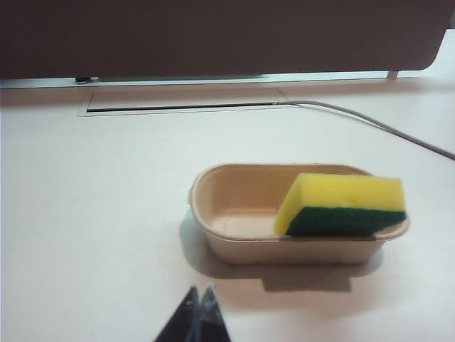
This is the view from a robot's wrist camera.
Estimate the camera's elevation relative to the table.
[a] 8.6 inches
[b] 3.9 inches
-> a
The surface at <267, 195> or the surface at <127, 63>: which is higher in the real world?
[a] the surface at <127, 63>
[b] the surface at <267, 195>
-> a
